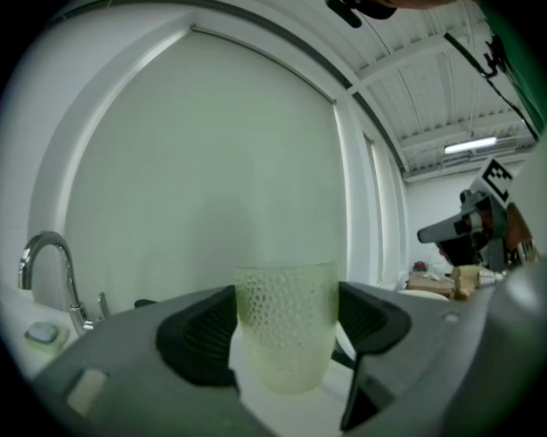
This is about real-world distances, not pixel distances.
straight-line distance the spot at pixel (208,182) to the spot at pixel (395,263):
242.4cm
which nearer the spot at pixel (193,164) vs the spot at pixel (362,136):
the spot at pixel (193,164)
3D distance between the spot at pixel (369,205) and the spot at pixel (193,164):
122.2cm
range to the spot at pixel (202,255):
44.0cm
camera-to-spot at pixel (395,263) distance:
150.4cm
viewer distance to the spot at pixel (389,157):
214.4cm
